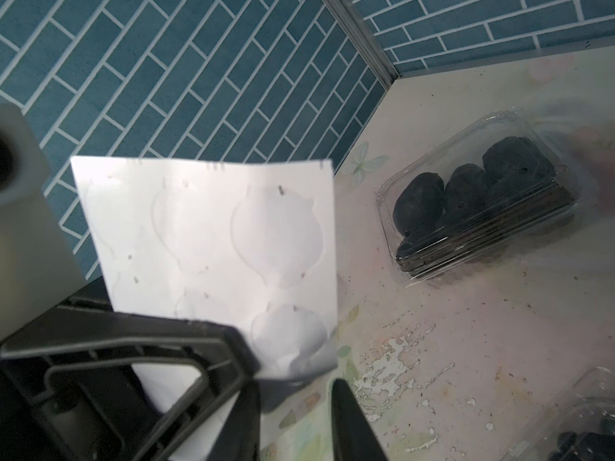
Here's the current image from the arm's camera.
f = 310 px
Expressed in the hand's own frame, the displacement to the sticker sheet at x=212, y=238 is 1.9 centimetres to the left, 4.8 centimetres up and 0.4 centimetres forward.
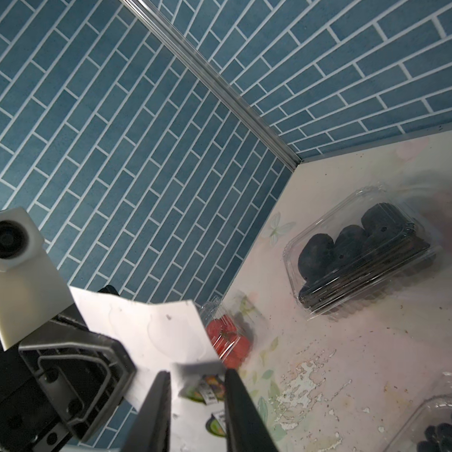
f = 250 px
Expressed in the hand's own frame, the displacement to the white sticker sheet at x=157, y=329 is 1.2 centimetres to the left, 2.0 centimetres up and 0.3 centimetres forward.
